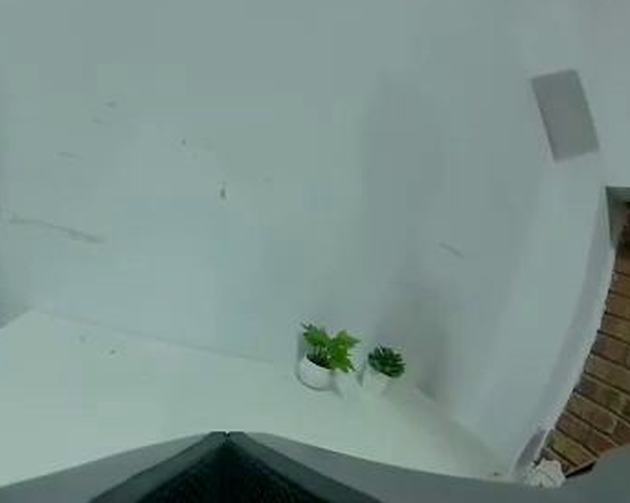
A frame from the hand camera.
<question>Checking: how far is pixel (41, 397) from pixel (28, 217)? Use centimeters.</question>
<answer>27.6 cm</answer>
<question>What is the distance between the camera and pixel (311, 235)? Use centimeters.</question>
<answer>44.7 cm</answer>
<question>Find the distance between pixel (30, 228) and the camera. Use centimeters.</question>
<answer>26.2 cm</answer>
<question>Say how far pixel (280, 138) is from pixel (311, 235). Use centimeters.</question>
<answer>15.4 cm</answer>
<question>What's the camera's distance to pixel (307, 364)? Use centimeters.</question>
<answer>40.8 cm</answer>
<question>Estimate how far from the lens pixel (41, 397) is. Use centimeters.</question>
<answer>14.7 cm</answer>
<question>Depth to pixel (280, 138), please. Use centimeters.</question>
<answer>41.3 cm</answer>
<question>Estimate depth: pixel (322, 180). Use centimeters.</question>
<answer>44.7 cm</answer>
